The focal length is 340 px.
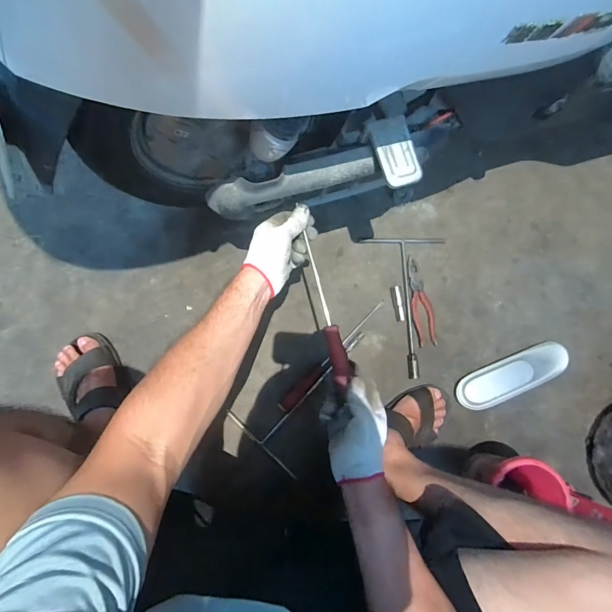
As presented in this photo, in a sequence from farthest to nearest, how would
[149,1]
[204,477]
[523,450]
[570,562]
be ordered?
[523,450], [204,477], [570,562], [149,1]

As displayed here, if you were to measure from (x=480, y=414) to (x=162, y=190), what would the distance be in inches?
30.01

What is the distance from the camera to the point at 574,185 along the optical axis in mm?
831

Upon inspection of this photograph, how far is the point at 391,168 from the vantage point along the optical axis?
42.6 cm

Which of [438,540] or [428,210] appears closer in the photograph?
[438,540]

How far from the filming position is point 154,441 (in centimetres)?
31.0

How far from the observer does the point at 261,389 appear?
0.687 metres

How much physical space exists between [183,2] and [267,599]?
0.783m

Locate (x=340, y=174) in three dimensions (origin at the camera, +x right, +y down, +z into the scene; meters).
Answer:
(0.046, -0.174, 0.450)

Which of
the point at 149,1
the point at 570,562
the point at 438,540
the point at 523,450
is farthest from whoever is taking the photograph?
the point at 523,450

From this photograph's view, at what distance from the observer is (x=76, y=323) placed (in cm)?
67.2

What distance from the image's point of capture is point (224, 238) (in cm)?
71.9

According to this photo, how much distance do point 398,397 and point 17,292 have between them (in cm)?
80.1

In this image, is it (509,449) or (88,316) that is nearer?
(88,316)

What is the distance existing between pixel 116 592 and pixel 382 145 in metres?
0.492

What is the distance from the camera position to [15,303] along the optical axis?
0.672 m

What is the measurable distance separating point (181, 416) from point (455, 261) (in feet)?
2.169

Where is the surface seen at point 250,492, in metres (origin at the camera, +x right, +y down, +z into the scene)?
(-0.106, 0.353, 0.642)

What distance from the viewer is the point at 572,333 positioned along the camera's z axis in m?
0.787

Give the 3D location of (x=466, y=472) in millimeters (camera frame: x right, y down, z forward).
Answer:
(324, 337, 683)

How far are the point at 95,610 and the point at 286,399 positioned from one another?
0.485 metres

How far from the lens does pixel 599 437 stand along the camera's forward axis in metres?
0.737

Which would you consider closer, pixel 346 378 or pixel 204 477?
pixel 346 378
